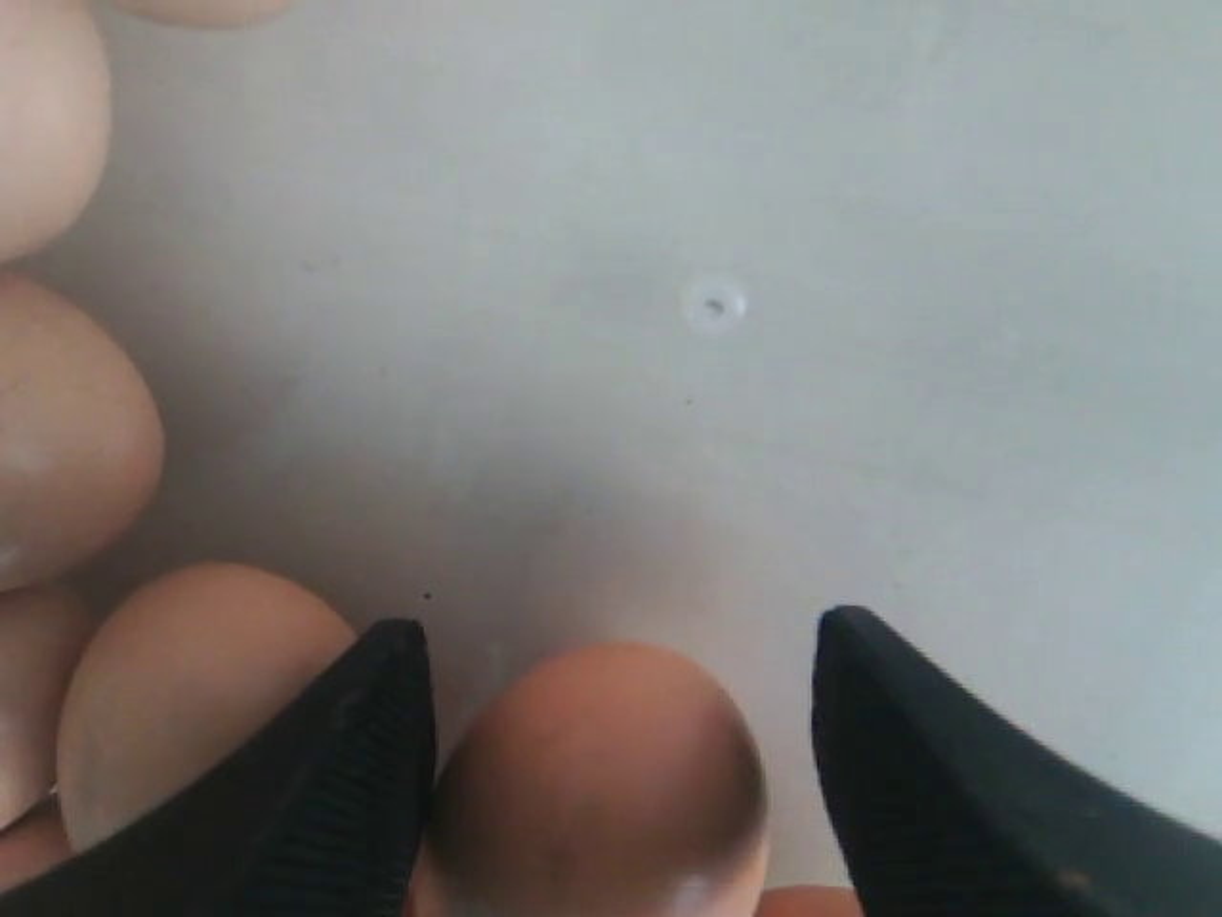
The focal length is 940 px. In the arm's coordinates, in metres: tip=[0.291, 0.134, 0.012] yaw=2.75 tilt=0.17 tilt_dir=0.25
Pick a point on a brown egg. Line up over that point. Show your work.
Brown egg: pixel (83, 447)
Spot straight below the gripper: (620, 685)
Offset right in the image: about -0.063 m
Offset up in the image: about 0.030 m
Image right, in the arm's axes = (cos(yaw), sin(yaw)) = (cos(2.75), sin(2.75)) = (-0.924, 0.382)
Image up, in the arm's axes = (-sin(yaw), cos(yaw)) = (-0.382, -0.924)
Move = offset right * image right + offset up * image up = -0.063 * (-0.924, 0.382) + 0.030 * (-0.382, -0.924) = (0.047, -0.052) m
Target = tip + move = (0.291, 0.134) + (0.047, -0.052) = (0.338, 0.082) m
Length of the move = sqrt(0.047^2 + (-0.052)^2) = 0.070 m
Lined up before the move (within 0.02 m)? 0.070 >= 0.02, so no
